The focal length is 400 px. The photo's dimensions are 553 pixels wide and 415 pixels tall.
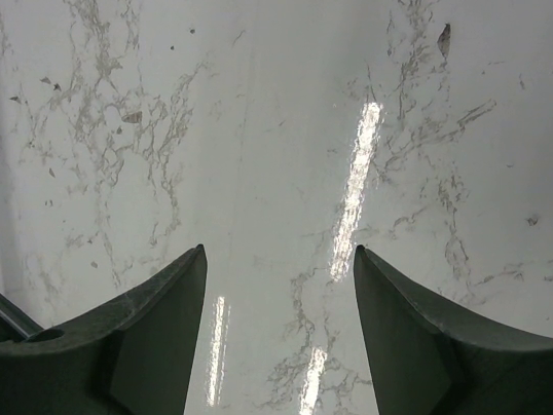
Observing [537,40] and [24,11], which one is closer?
[537,40]

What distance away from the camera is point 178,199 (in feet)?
1.040

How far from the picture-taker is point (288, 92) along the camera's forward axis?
24.2cm

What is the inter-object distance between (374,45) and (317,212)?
0.331 feet

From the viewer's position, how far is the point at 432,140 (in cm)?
20.3

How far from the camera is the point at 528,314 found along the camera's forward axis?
7.71 inches

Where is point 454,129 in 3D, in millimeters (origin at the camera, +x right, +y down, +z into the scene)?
(88, -38, 196)

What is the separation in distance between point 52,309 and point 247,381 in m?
0.293

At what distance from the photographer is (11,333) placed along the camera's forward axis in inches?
21.69

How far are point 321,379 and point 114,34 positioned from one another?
0.995 feet

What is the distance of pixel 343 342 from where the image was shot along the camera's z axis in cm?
26.1

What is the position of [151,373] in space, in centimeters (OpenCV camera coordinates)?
(-2.8, 3.7, 9.0)

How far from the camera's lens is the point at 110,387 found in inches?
2.73

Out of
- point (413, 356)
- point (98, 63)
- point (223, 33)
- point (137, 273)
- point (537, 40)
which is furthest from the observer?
point (137, 273)

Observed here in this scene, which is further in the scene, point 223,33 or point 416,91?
point 223,33

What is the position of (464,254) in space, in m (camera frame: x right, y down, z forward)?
(0.098, 0.024, 0.207)

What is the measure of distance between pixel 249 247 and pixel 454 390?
228 millimetres

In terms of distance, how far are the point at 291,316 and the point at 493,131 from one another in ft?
0.567

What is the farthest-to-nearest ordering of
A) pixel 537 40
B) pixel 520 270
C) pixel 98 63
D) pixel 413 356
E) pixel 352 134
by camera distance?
pixel 98 63
pixel 352 134
pixel 520 270
pixel 537 40
pixel 413 356

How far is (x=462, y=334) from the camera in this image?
7.3cm

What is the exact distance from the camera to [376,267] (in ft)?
0.397

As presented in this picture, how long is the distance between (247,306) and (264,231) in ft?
0.211

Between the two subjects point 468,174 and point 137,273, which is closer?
point 468,174
